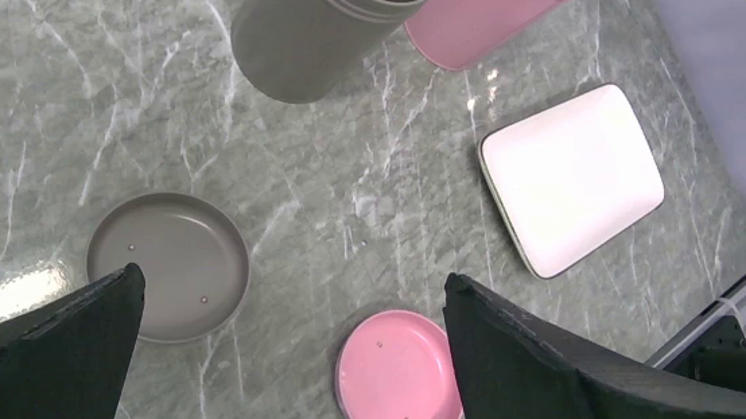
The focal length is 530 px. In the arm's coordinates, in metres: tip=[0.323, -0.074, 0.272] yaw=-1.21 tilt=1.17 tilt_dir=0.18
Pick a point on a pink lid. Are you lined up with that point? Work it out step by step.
Pink lid: pixel (399, 379)
Spot straight below the gripper: (162, 325)
Error right in the image: about 0.198 m
Error up in the image: about -0.037 m
Image right, in the arm's axes = (cos(yaw), sin(yaw)) = (cos(-1.21), sin(-1.21)) = (0.353, -0.936)
Image up, in the arm's axes = (-sin(yaw), cos(yaw)) = (0.936, 0.353)
Move = error right * image right + error up * image up = 0.198 * (0.353, -0.936) + (-0.037) * (0.936, 0.353) = (0.035, -0.198) m
New position = tip + move = (0.323, -0.074) + (0.035, -0.198) = (0.358, -0.272) m
Distance to move = sqrt(0.035^2 + (-0.198)^2) = 0.201 m
Lined up (within 0.02 m)? 0.201 >= 0.02, so no
